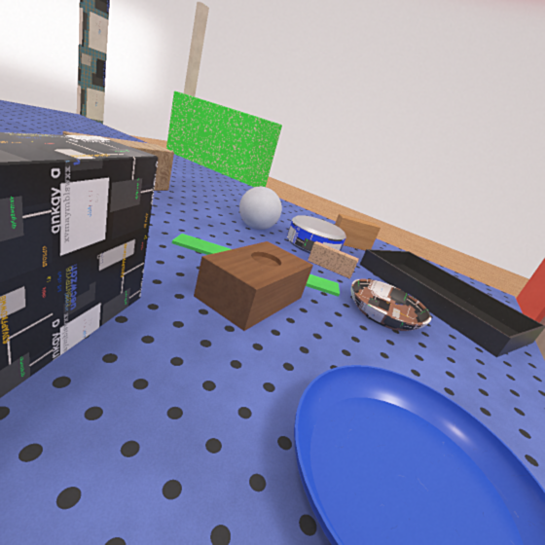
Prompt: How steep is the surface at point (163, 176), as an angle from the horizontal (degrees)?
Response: 90 degrees

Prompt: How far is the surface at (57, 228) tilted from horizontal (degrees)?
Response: 90 degrees

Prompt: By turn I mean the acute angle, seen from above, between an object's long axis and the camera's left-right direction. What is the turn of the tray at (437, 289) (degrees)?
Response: 58 degrees

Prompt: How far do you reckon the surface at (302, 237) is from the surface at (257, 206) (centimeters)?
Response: 8 cm

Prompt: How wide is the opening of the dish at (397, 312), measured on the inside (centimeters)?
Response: 8 cm

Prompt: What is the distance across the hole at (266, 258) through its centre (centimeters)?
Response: 3 cm

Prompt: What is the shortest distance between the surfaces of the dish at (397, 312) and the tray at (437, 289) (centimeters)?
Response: 4 cm

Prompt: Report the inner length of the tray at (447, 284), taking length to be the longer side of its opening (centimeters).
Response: 20 cm

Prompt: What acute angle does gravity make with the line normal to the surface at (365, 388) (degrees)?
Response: 40 degrees

